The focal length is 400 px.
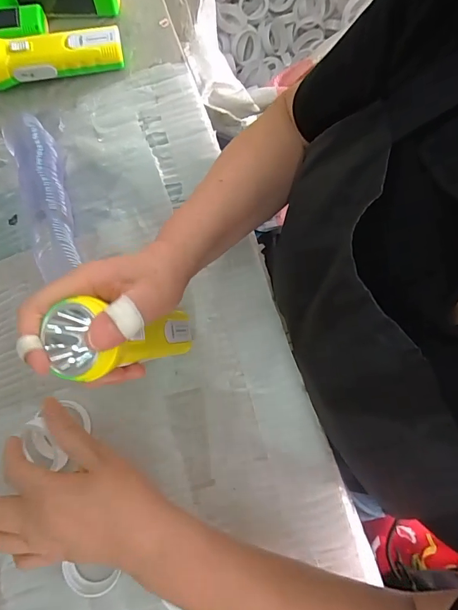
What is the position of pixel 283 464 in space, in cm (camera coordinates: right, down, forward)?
(4.7, 14.5, 37.3)

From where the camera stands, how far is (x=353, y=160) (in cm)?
24.7

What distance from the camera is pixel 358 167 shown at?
0.243 metres

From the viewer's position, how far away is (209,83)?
1.692 feet

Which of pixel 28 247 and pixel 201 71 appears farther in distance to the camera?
pixel 201 71

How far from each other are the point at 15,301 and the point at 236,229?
23.7 cm

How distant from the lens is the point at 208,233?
0.310 meters

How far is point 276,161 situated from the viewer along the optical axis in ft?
1.141

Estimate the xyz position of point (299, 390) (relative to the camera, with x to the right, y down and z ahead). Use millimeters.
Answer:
(65, 81, 390)

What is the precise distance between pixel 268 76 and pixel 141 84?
0.313m

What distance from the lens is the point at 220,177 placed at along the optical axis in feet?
1.115

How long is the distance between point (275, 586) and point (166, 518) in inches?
3.18

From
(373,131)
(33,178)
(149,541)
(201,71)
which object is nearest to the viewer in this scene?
(373,131)

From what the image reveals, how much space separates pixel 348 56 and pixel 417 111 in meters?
0.107

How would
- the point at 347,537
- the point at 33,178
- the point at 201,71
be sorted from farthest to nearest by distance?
the point at 201,71 → the point at 33,178 → the point at 347,537

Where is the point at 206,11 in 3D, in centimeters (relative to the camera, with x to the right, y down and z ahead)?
(-3.1, -38.0, 51.0)

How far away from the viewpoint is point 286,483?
1.212 feet

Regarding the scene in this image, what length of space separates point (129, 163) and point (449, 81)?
1.037ft

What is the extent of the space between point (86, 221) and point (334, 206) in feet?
0.888

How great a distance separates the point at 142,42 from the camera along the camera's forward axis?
45.1 cm

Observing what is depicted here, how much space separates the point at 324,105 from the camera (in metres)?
0.303

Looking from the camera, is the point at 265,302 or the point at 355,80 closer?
the point at 355,80

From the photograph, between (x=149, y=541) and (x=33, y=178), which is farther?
(x=33, y=178)
